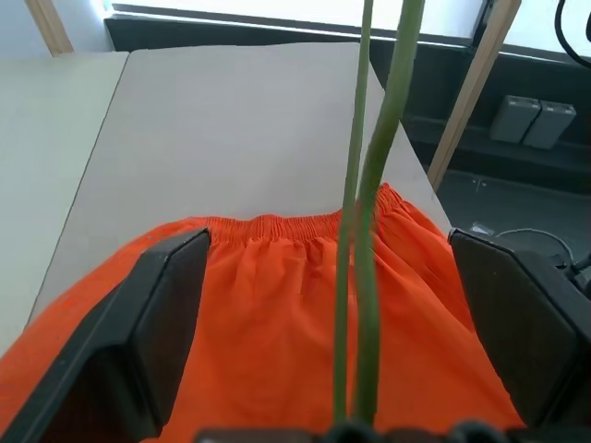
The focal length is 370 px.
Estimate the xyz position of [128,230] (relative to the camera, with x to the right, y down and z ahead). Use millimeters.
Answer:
(-161, 9, 354)

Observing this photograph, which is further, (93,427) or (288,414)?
(288,414)

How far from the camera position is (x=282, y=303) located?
0.911ft

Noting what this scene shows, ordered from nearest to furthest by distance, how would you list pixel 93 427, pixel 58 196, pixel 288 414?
pixel 93 427 → pixel 288 414 → pixel 58 196

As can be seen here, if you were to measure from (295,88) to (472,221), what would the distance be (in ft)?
3.446

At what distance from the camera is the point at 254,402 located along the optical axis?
234mm

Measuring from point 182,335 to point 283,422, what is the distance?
182 mm

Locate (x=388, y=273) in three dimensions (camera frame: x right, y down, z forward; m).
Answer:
(0.076, 0.042, 0.291)

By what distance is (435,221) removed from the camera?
1.217 ft

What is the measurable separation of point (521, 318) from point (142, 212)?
359 mm

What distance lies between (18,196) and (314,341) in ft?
1.140

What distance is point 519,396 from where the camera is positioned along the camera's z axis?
0.241 ft

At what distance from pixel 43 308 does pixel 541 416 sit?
344 mm

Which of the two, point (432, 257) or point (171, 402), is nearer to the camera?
point (171, 402)

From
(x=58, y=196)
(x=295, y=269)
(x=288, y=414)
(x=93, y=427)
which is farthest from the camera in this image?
(x=58, y=196)

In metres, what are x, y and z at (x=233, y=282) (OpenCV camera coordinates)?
(-0.048, 0.049, 0.287)

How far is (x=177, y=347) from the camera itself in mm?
77

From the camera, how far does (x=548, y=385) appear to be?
0.065 meters

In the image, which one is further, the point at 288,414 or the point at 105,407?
the point at 288,414

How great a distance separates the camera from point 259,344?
25.9cm

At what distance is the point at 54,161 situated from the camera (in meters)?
0.418

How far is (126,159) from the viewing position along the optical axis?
0.424 metres

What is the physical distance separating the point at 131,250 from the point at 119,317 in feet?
0.778
